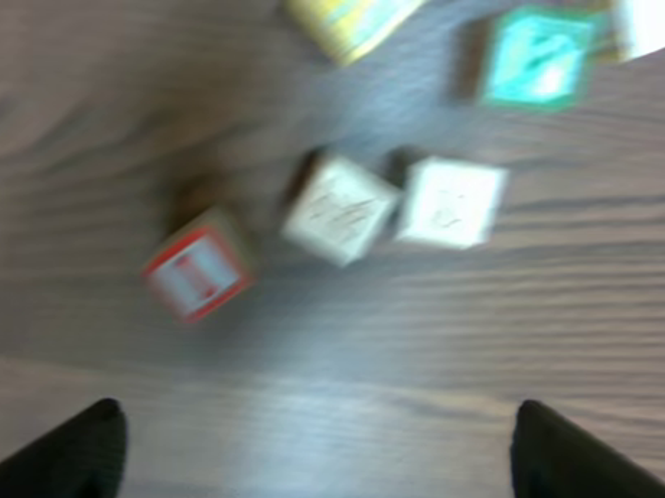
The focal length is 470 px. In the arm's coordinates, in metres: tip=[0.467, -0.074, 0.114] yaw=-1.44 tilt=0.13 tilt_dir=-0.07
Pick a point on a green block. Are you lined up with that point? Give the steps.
Green block: pixel (543, 45)
Going straight down, the gripper lands at: (303, 249)
Offset right in the picture ≈ 0.078 m
Offset up in the picture ≈ 0.080 m
Picture right, in the arm's axes = (cos(yaw), sin(yaw)) = (cos(-1.44), sin(-1.44)) = (0.130, -0.991)
Picture up, in the arm's axes = (-sin(yaw), cos(yaw)) = (0.991, 0.130)
Move = offset right × picture right + offset up × picture up = 0.078 × (0.130, -0.991) + 0.080 × (0.991, 0.130) = (0.089, -0.067) m
Goal = tip + move = (0.467, -0.074) + (0.089, -0.067) = (0.556, -0.141) m
Length of the move = √(0.089² + (-0.067)²) = 0.111 m
Lined up (within 0.02 m)? 0.111 ≥ 0.02, so no
